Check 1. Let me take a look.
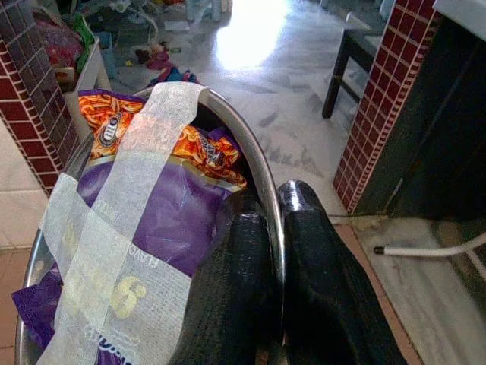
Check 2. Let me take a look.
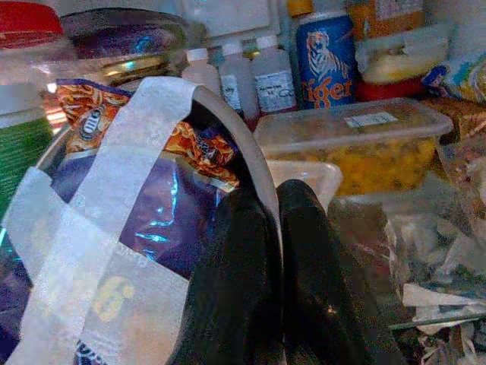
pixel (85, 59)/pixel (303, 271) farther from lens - pixel (85, 59)
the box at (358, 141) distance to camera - 27 centimeters
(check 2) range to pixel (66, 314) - 10 centimeters
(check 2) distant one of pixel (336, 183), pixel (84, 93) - pixel (336, 183)
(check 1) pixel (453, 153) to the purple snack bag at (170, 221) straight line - 98 centimeters
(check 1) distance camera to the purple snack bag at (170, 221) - 11 centimeters
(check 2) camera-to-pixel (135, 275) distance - 10 centimeters
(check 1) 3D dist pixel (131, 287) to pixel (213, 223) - 4 centimeters
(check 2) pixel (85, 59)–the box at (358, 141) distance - 27 centimeters
